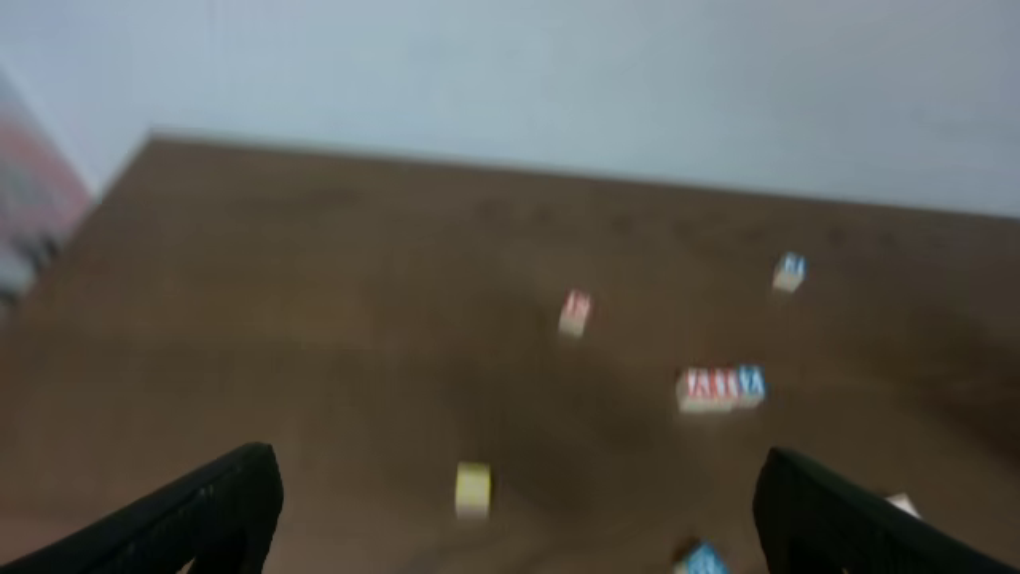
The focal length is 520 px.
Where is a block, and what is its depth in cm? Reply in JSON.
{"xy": [791, 270], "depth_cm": 68.1}
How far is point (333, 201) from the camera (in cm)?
73.0
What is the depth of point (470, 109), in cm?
78.2
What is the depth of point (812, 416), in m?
0.585
